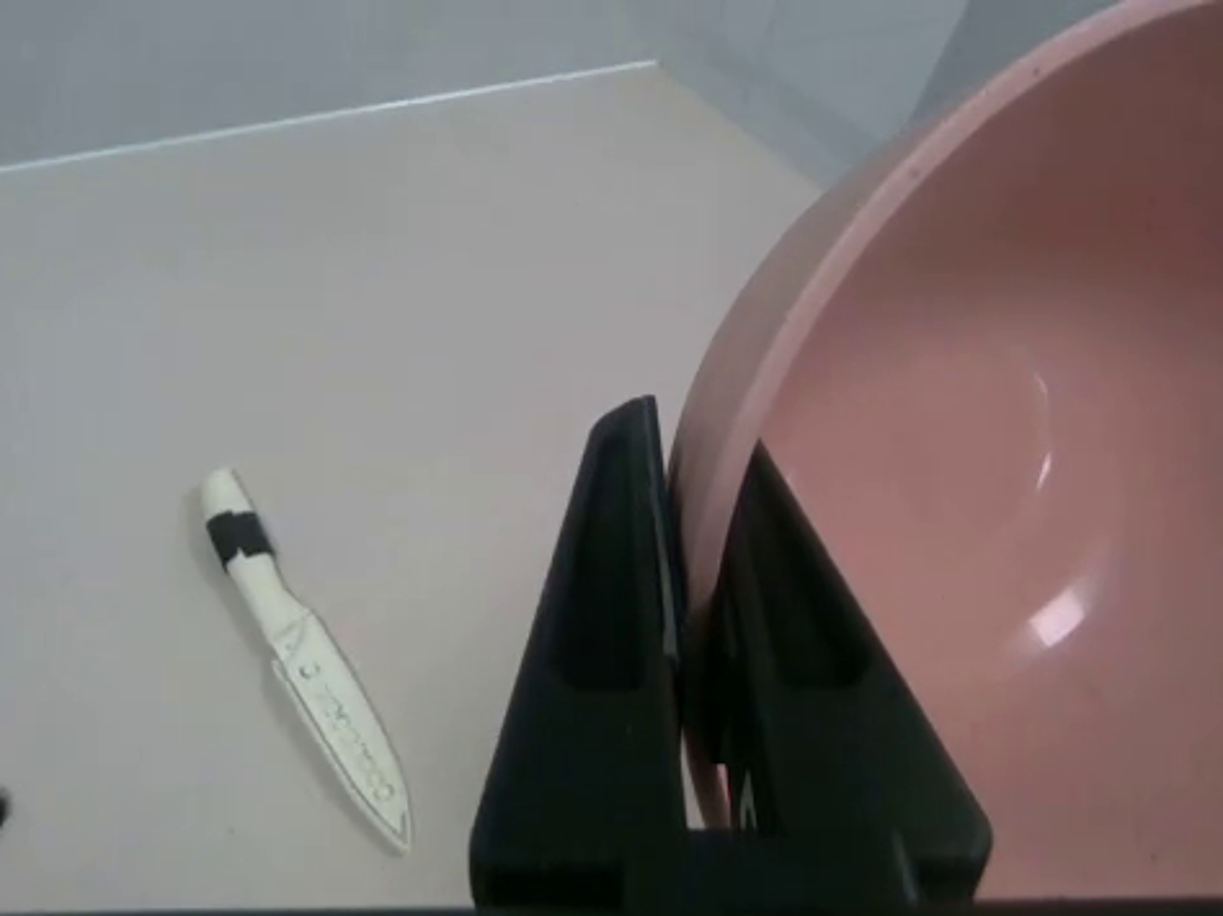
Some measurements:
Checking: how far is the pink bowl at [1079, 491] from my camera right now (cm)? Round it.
About 16 cm.

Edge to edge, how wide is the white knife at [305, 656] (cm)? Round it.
About 3 cm.

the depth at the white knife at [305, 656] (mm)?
About 370 mm.

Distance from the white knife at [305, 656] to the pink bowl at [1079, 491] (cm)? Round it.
About 32 cm.

